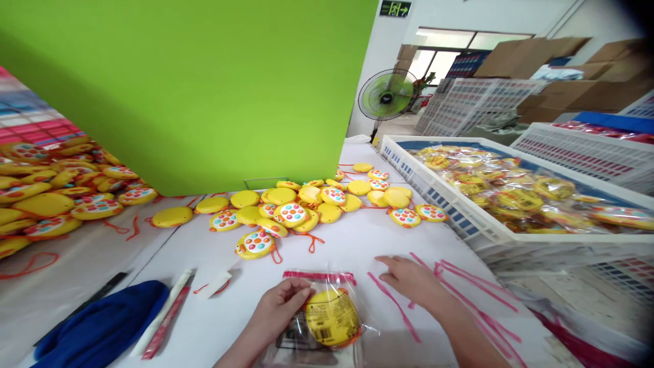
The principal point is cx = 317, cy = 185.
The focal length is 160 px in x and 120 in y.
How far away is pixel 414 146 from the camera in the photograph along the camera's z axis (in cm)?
95.4

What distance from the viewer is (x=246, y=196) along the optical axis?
52.8 cm

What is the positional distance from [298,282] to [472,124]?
11.383 ft

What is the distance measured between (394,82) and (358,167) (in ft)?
4.026

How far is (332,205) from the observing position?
49.6 cm

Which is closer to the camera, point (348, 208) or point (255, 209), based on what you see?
point (255, 209)

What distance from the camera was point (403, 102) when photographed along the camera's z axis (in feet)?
4.821

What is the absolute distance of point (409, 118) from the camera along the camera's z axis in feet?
15.473

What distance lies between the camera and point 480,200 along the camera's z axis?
503 millimetres

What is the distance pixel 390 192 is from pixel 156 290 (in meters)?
0.648

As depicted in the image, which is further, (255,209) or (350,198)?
(350,198)

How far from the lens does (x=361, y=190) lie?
1.953ft

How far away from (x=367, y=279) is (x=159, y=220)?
1.859 ft

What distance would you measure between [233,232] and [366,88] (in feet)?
5.674

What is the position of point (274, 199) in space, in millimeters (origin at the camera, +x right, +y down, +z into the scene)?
(-132, 57, 496)

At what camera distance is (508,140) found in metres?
1.891

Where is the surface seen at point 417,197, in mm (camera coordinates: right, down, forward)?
(381, 64, 610)

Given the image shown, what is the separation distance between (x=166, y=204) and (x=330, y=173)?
57.7cm

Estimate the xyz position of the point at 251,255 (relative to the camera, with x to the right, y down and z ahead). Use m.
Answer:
(-0.155, 0.221, 0.379)

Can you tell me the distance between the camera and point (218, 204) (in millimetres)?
493
